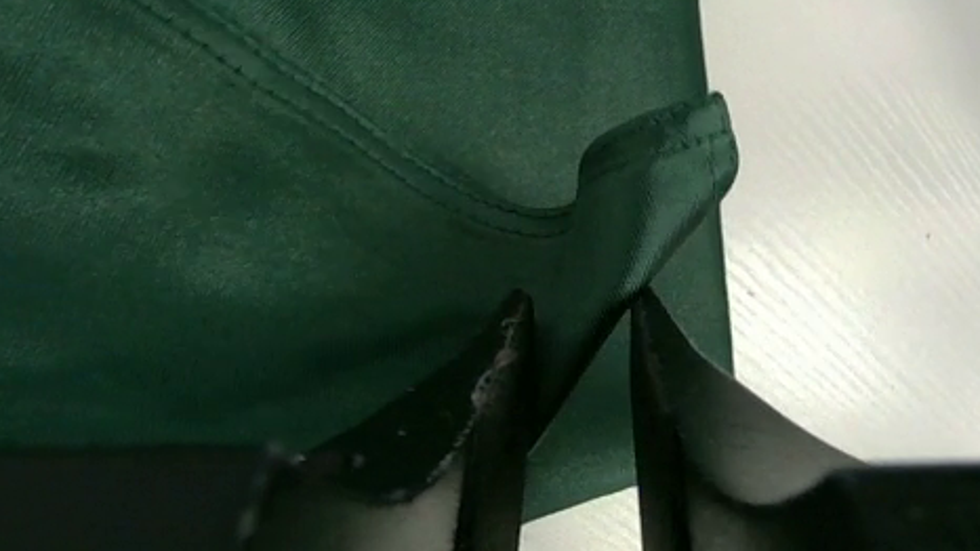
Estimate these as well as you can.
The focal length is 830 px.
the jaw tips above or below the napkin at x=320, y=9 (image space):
below
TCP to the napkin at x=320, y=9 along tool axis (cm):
4
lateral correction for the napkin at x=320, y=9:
left
